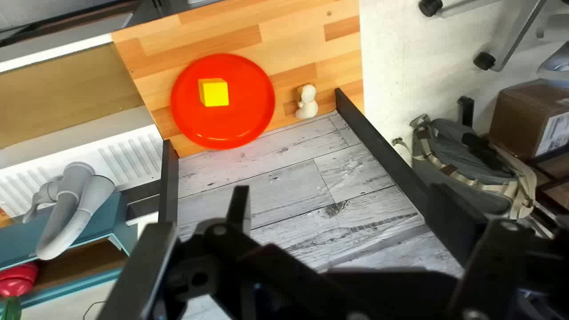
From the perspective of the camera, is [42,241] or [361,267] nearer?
[361,267]

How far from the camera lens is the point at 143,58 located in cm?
52.0

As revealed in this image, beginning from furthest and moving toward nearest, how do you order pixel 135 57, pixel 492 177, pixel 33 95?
pixel 492 177, pixel 33 95, pixel 135 57

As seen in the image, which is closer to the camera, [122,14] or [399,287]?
[399,287]

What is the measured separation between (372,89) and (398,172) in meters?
0.830

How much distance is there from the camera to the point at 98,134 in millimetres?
606

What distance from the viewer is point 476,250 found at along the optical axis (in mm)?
95

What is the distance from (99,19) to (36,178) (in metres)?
0.309

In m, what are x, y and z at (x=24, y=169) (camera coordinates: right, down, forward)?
(-0.465, 0.016, 0.584)

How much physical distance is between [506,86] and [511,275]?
155.2 centimetres

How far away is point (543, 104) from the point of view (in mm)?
1220

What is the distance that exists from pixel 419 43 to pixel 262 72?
2.691 ft

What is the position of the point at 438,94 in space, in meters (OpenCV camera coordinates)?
(0.611, -0.264, 1.290)

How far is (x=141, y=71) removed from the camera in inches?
20.90

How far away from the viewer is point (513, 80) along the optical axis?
132.7 cm

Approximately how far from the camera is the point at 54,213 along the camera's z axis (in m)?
0.496

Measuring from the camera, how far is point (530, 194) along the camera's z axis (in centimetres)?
114.6

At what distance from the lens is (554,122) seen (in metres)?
1.210

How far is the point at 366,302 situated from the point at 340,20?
0.548 m

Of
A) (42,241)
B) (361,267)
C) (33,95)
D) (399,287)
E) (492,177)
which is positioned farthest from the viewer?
(492,177)

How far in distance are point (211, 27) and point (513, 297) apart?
1.728 feet

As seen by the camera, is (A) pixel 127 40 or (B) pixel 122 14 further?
(B) pixel 122 14

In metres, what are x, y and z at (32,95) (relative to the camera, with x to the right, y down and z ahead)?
(-0.466, -0.121, 0.605)
